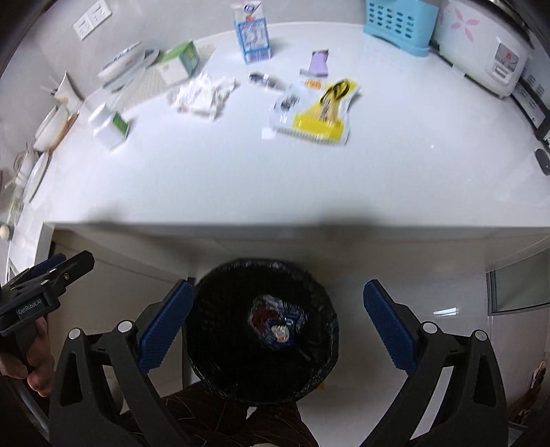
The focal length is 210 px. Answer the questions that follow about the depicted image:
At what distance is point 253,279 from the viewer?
1.418ft

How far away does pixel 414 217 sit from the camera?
148 mm

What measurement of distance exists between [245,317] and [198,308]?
7.58 inches

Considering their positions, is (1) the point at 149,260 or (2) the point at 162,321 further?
(1) the point at 149,260

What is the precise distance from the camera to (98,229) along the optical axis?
20.8 centimetres

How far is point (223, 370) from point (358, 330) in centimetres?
69.1

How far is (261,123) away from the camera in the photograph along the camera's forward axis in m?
0.202

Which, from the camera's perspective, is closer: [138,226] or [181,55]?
[138,226]

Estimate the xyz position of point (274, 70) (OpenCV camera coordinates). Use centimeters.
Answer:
(-0.8, -22.1, 24.6)

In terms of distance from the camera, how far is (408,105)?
0.196 m

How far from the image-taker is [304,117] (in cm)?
17.7

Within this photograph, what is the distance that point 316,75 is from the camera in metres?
0.229

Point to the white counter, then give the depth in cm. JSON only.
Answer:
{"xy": [241, 179], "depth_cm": 17.9}

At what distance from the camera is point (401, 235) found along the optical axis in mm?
157

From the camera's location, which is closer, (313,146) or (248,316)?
(313,146)

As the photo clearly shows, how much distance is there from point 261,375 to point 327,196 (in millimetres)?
415

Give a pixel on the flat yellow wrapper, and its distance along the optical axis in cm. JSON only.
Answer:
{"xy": [323, 113], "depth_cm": 17.9}

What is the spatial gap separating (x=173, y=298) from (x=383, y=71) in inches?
14.41

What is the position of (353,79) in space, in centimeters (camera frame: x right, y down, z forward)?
(9.8, -19.4, 22.2)
